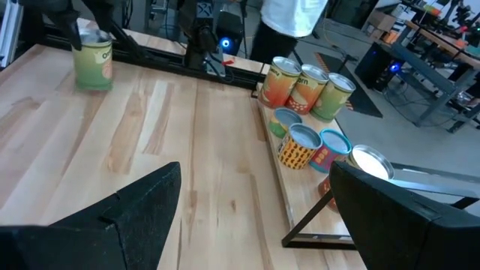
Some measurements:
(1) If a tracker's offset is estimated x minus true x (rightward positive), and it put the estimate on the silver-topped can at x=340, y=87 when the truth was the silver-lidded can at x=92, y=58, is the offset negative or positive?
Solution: Positive
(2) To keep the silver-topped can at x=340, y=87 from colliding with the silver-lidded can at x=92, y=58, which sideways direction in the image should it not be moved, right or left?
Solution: Left
